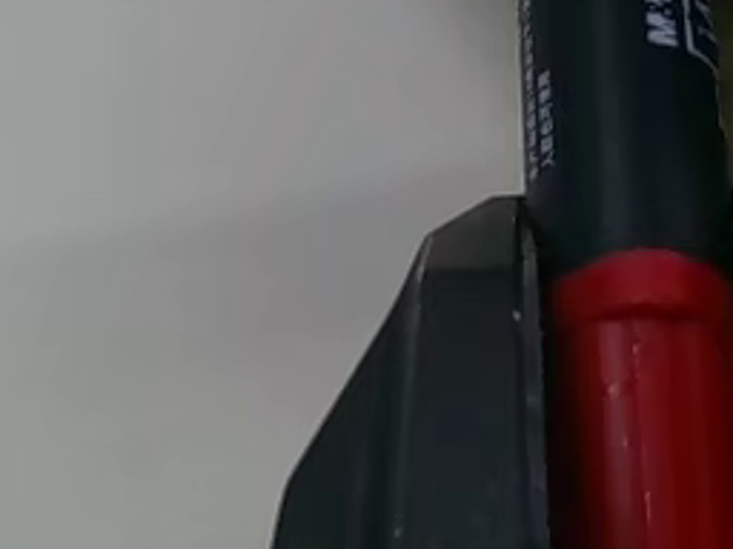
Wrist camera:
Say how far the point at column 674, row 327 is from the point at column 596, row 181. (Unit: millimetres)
14 millimetres
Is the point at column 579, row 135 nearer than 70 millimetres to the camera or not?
nope
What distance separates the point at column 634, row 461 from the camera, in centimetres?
7.7 centimetres
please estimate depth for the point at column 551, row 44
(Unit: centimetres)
9.5 centimetres
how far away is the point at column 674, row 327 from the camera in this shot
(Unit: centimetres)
8.1 centimetres
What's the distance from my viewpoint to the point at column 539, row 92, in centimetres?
9.5 centimetres
